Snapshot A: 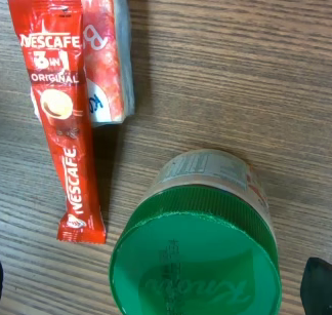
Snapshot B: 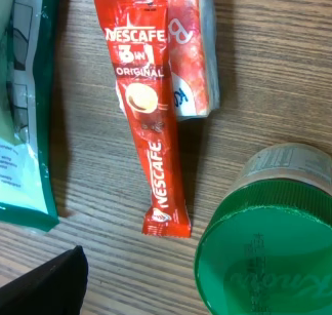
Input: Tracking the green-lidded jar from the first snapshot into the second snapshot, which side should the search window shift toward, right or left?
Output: right
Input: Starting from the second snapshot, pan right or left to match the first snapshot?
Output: right
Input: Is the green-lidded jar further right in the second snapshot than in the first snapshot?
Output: yes
